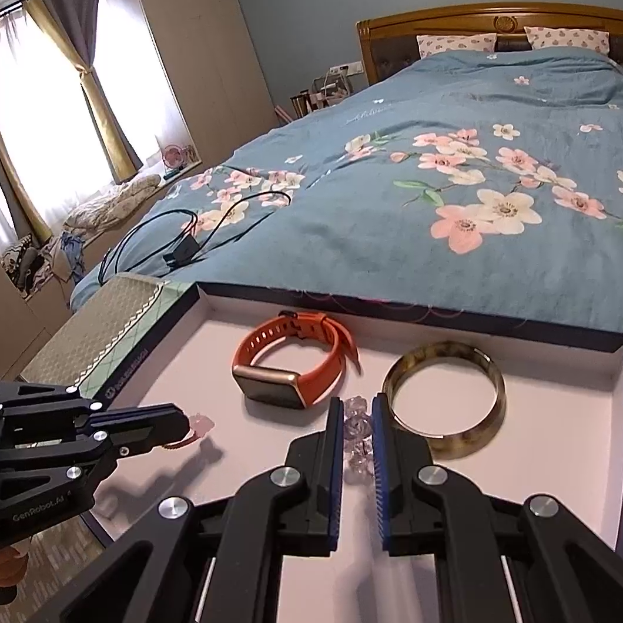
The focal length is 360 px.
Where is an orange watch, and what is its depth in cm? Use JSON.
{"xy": [265, 385], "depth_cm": 18.7}
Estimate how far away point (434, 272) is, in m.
0.371
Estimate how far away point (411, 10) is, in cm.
152.9
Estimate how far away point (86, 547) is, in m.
0.141
